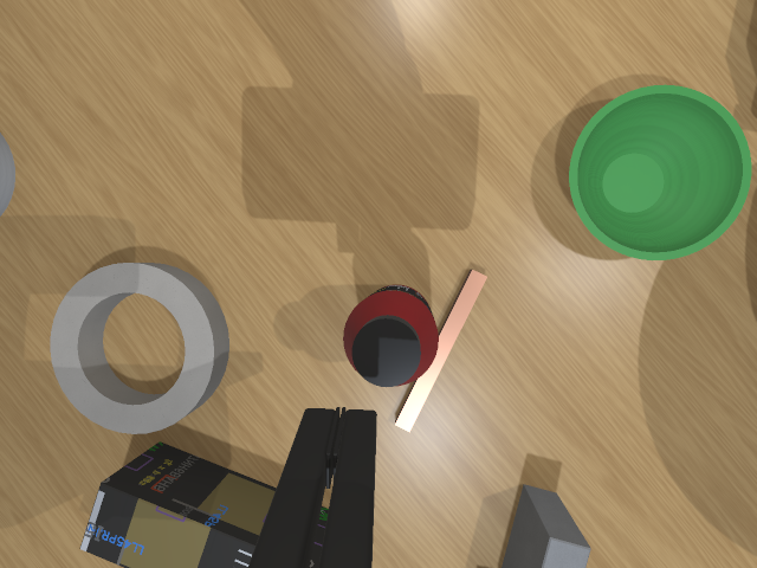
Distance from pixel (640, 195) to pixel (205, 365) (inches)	12.0 inches
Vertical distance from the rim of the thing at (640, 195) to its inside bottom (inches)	1.2 inches
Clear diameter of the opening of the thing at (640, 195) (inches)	3.6 inches
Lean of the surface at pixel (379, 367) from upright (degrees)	90°
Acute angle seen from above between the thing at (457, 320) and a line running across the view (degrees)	64°
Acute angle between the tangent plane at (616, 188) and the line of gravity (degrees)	90°
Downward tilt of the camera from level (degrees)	85°
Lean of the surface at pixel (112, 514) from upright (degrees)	90°
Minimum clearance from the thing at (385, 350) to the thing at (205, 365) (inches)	3.8 inches
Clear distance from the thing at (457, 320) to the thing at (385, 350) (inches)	0.2 inches
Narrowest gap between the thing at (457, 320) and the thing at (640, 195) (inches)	2.5 inches
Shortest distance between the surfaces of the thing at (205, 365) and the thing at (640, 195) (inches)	9.4 inches
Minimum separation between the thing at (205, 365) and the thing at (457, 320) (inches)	5.0 inches
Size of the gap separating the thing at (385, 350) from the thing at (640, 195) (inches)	4.0 inches
